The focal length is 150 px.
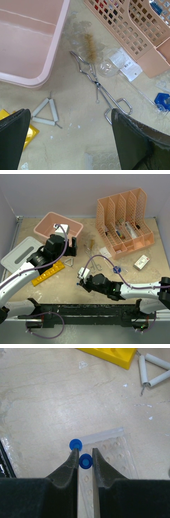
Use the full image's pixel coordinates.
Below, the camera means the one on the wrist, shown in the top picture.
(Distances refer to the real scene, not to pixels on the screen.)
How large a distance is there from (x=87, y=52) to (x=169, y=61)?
9.43 inches

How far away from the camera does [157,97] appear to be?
0.441 metres

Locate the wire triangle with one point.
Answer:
[52,109]

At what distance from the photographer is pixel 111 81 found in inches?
16.96

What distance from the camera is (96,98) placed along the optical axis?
1.342ft

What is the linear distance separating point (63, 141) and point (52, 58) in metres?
0.209

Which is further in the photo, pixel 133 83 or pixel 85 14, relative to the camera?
pixel 85 14

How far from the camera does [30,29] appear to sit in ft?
1.359

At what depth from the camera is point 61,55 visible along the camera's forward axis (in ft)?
1.381

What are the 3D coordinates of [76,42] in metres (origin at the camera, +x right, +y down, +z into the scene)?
(-0.025, -0.124, 0.442)

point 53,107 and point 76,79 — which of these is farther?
point 76,79

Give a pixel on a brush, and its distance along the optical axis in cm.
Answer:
[89,47], 44.5 cm

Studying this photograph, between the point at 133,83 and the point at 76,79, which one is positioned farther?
the point at 133,83

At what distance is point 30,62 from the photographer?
395mm

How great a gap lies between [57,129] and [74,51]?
21.7 centimetres

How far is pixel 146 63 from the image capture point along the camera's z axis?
433 millimetres

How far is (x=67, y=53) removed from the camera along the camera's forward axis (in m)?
0.426

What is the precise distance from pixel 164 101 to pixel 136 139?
398mm

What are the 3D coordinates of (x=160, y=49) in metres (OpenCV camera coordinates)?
(0.225, -0.107, 0.466)
